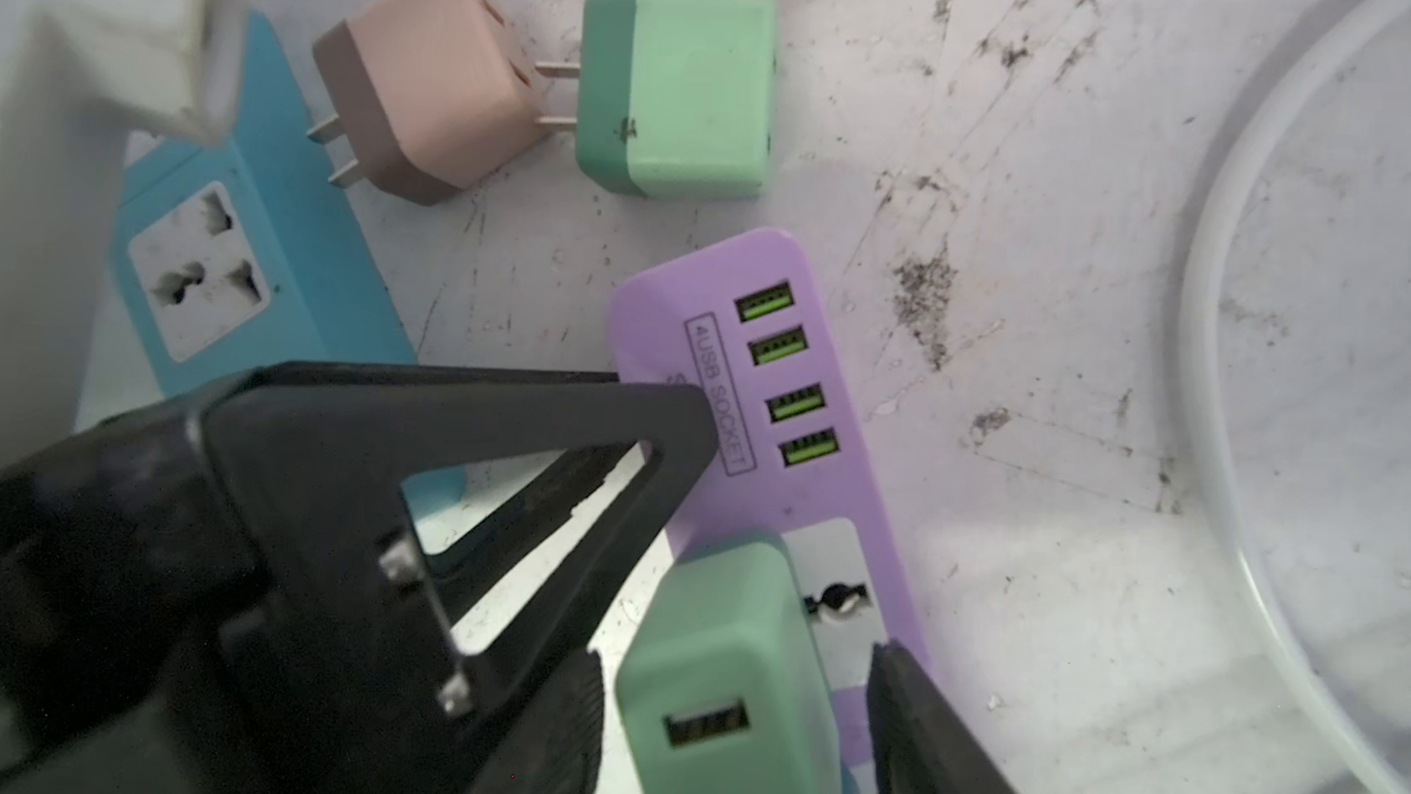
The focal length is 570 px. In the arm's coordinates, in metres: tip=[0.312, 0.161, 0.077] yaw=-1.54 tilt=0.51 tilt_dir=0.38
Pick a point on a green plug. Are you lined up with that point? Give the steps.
Green plug: pixel (718, 737)
Spot straight below the gripper: (722, 676)
Error right in the image ~ 0.002 m
Error up in the image ~ 0.000 m
Image right, in the arm's axes = (cos(yaw), sin(yaw)) = (cos(-1.54), sin(-1.54)) = (0.031, -1.000)
Image up, in the arm's axes = (-sin(yaw), cos(yaw)) = (1.000, 0.031)
Move = error right * image right + error up * image up = 0.002 * (0.031, -1.000) + 0.000 * (1.000, 0.031) = (0.000, -0.002) m
New position = tip + move = (0.312, 0.161) + (0.000, -0.002) = (0.312, 0.159) m
Distance to move = sqrt(0.000**2 + (-0.002)**2) = 0.002 m
Lined up (within 0.02 m)? 0.002 < 0.02, so yes
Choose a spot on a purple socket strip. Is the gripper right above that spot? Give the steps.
Purple socket strip: pixel (812, 503)
Spot straight below the gripper: (722, 676)
Error right in the image ~ 0.014 m
Error up in the image ~ 0.021 m
Image right, in the arm's axes = (cos(yaw), sin(yaw)) = (cos(-1.54), sin(-1.54)) = (0.031, -1.000)
Image up, in the arm's axes = (-sin(yaw), cos(yaw)) = (1.000, 0.031)
Move = error right * image right + error up * image up = 0.014 * (0.031, -1.000) + 0.021 * (1.000, 0.031) = (0.021, -0.013) m
New position = tip + move = (0.312, 0.161) + (0.021, -0.013) = (0.333, 0.148) m
Distance to move = sqrt(0.021**2 + (-0.013)**2) = 0.025 m
Lined up (within 0.02 m)? 0.025 >= 0.02, so no
